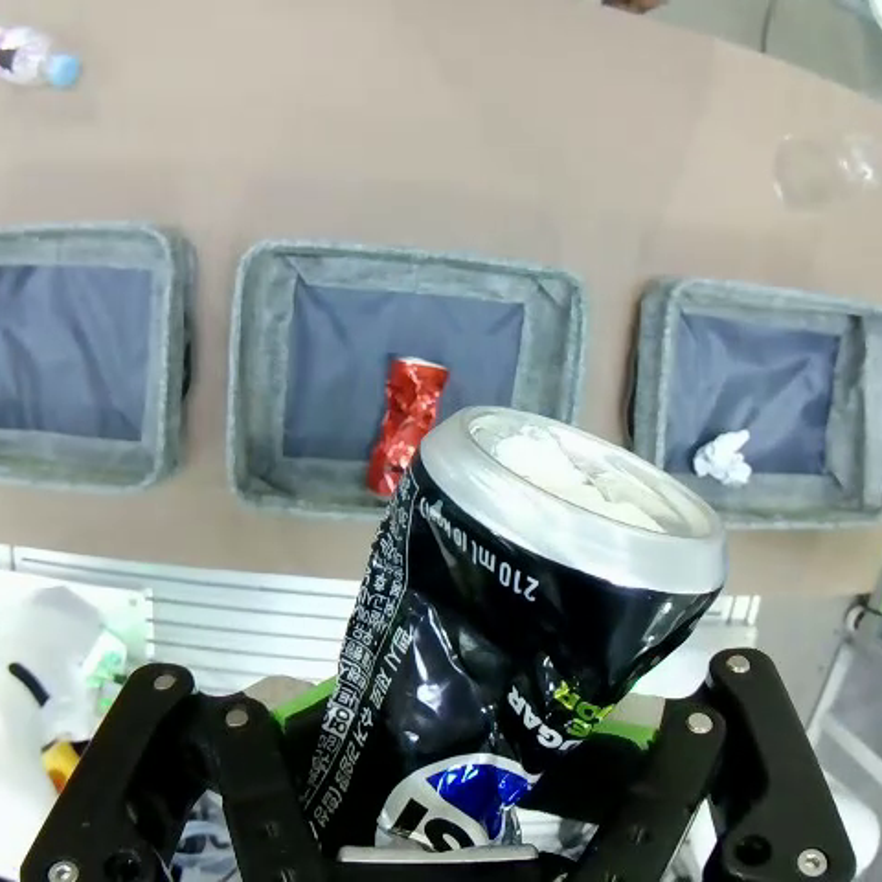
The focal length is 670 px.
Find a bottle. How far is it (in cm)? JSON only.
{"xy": [17, 54], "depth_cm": 47.2}
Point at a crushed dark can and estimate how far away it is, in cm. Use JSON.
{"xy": [544, 565], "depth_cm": 8.5}
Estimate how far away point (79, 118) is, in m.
0.536
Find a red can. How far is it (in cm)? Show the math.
Location: (418, 381)
Edges: (386, 497), (421, 360)
Size in pixels = sqrt((421 - 386)**2 + (497 - 360)**2) = 141 px
Actual size ~ 12.0 cm
Depth = focal length * actual size / size in pixels = 670 * 12.0 / 141 = 57.0 cm
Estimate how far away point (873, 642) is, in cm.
154.9
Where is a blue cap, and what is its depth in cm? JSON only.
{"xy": [63, 72], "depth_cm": 49.3}
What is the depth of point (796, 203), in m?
0.584
